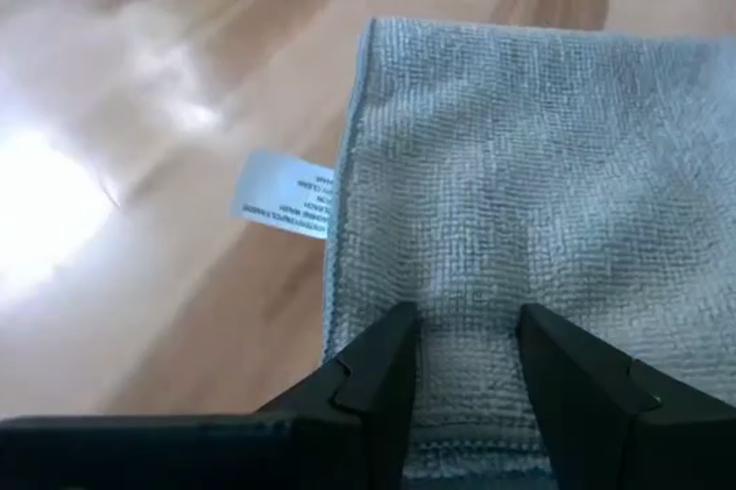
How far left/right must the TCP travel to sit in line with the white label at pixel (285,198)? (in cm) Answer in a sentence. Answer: The side offset from the fingertips to the white label at pixel (285,198) works out to 5 cm left.
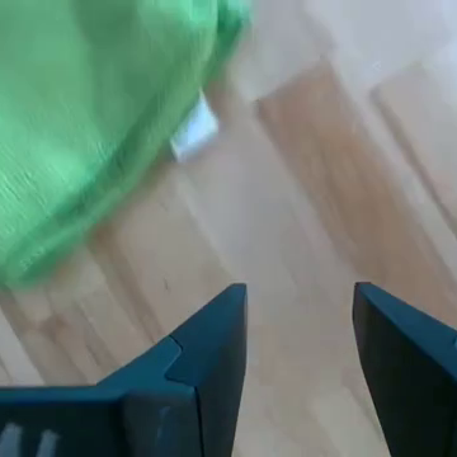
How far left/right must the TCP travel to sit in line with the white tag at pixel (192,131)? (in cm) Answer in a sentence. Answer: The side offset from the fingertips to the white tag at pixel (192,131) works out to 4 cm left.
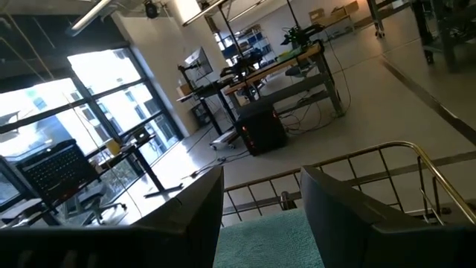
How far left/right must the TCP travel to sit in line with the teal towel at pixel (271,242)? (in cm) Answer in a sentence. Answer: The side offset from the fingertips to the teal towel at pixel (271,242) works out to 2 cm right.
